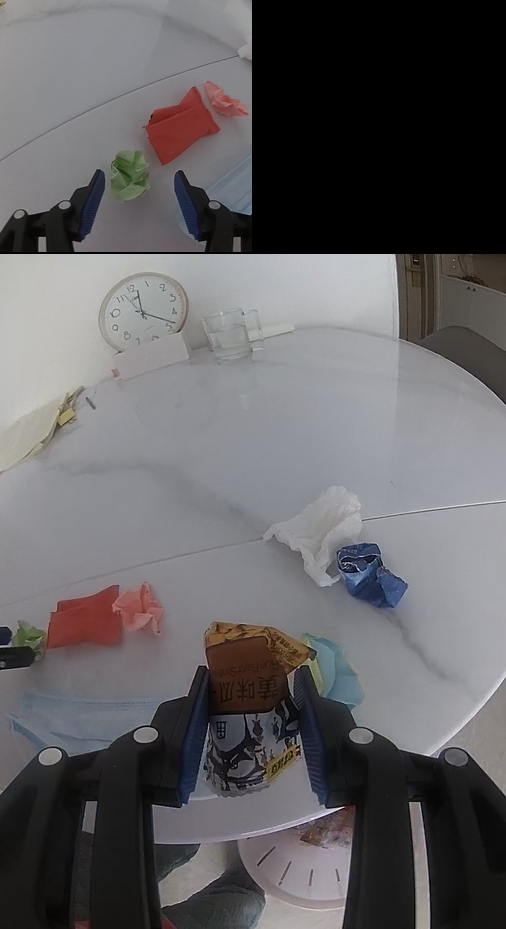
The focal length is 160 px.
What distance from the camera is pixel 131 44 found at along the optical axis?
7.71 inches

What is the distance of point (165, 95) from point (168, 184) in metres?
0.095

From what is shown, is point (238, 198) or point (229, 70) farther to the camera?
point (229, 70)

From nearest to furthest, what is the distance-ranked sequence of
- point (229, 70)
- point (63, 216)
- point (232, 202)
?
point (63, 216) < point (232, 202) < point (229, 70)

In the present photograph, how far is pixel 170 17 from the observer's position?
0.223 metres

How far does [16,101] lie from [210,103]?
9.38 inches

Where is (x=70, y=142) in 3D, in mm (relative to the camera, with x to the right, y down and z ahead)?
(-56, 16, 154)

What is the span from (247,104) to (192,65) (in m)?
0.095

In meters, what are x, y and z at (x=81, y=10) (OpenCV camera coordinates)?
(-0.083, -0.208, 0.226)

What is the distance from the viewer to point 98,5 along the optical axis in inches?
9.10

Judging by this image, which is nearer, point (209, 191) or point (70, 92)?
point (209, 191)

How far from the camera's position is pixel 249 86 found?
0.612 feet

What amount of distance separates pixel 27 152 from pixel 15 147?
0.020 meters

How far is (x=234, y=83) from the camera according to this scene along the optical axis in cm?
18.5

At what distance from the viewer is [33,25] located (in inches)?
8.52

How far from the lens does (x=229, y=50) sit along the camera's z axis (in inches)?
8.18

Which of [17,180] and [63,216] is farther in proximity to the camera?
[17,180]

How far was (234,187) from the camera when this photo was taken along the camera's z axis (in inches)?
5.46

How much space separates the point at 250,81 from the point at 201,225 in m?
0.237

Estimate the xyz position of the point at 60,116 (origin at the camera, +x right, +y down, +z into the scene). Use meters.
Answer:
(-0.070, -0.012, 0.162)

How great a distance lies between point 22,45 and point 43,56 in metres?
0.067

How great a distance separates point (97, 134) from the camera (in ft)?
0.514

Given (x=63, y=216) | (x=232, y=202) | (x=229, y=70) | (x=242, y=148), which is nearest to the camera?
(x=63, y=216)
